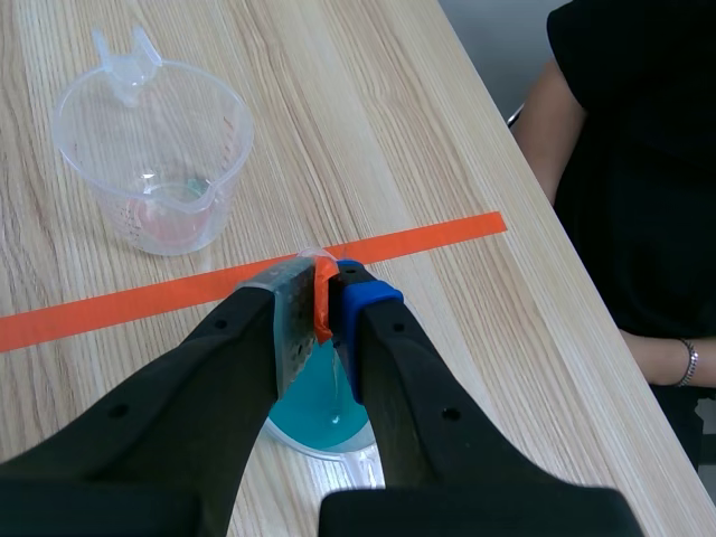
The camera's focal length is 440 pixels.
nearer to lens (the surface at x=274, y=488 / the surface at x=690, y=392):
the surface at x=274, y=488
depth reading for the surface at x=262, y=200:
32.3 cm
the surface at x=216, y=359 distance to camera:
7.8 cm
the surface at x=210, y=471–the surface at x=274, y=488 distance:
19.7 cm
